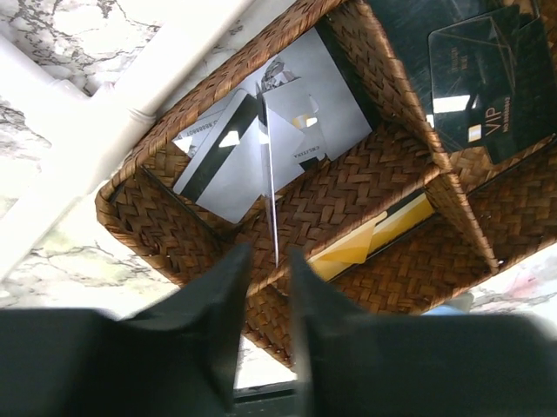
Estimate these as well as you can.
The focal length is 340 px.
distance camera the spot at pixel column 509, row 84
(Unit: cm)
22.4 cm
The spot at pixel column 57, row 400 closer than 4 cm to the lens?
yes
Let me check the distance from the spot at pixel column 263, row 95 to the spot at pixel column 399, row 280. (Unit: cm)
16.4 cm
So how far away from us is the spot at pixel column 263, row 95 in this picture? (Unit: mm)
213 mm
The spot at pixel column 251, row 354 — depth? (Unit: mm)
349 mm
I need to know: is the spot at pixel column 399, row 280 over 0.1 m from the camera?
yes
